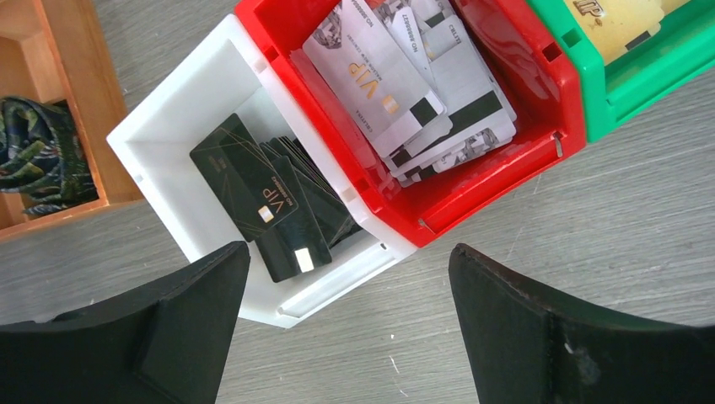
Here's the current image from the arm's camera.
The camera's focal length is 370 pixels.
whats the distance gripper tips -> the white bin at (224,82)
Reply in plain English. Roughly 0.161 m.
